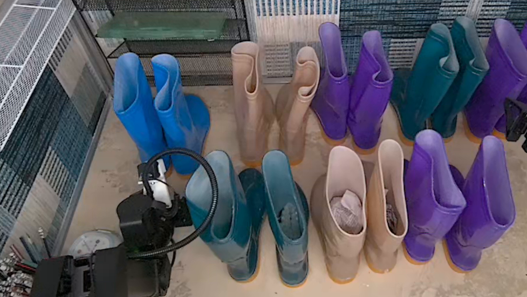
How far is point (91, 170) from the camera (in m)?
1.06
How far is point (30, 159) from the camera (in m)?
0.91
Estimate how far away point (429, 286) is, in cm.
87.8
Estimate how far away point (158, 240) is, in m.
0.78
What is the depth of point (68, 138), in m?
1.06
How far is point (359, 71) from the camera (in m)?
0.96
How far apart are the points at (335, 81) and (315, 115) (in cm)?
26.7
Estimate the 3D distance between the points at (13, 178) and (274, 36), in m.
0.66
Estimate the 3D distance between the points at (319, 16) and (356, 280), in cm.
63.3
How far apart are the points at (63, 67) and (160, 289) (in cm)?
62.8
